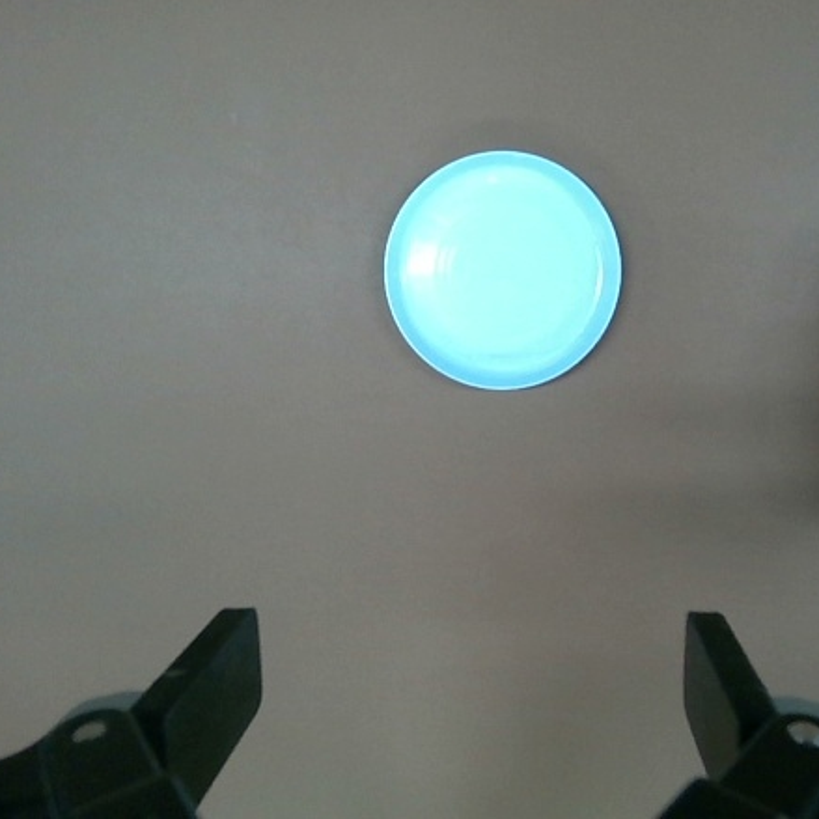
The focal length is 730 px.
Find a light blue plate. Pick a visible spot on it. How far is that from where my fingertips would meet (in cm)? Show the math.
Where the fingertips would meet: at (471, 652), depth ≈ 16.4 cm
Light blue plate: at (504, 267), depth ≈ 57.9 cm
Forward = object depth - fingertip depth = 57.9 - 16.4 = 41.5 cm
Right of the fingertips ≈ 0.0 cm
Down from the fingertips ≈ -15.1 cm
Total distance = sqrt(forward^2 + right^2 + down^2) = sqrt(41.5^2 + 0.0^2 + (-15.1)^2) = 44.2 cm
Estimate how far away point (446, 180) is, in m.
0.568
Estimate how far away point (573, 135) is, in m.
0.575
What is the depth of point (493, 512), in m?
0.603
